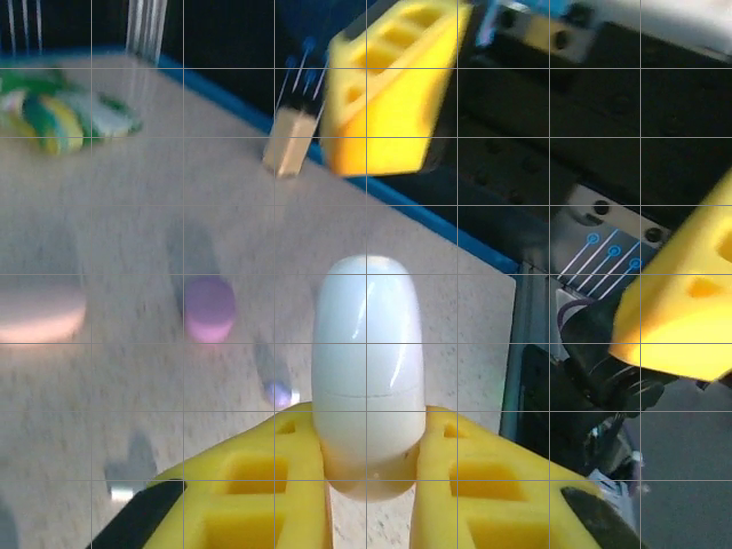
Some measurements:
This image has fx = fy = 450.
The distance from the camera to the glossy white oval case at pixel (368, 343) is three inches.
